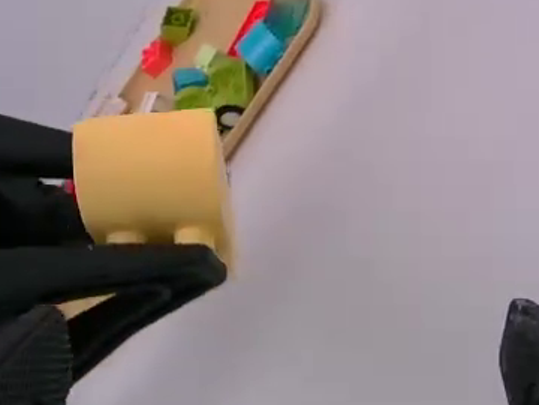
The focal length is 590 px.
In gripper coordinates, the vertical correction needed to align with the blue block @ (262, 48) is 3.5 in down.
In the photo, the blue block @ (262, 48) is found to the left of the gripper.
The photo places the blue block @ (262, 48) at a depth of 19.2 in.
